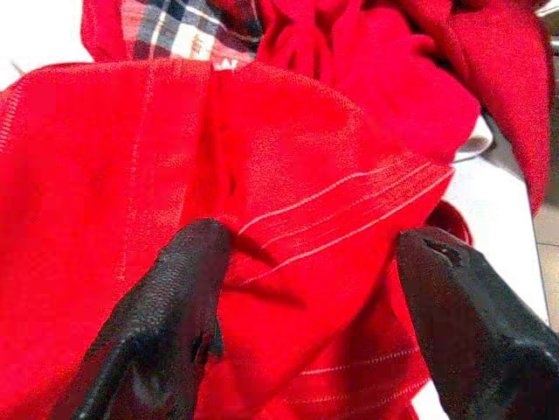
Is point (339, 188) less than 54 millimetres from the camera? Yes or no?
no
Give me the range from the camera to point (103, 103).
110 millimetres
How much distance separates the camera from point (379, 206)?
104 millimetres
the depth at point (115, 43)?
203 millimetres
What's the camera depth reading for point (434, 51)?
188 millimetres
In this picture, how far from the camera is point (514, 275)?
176 millimetres
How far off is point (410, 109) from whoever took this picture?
165 millimetres
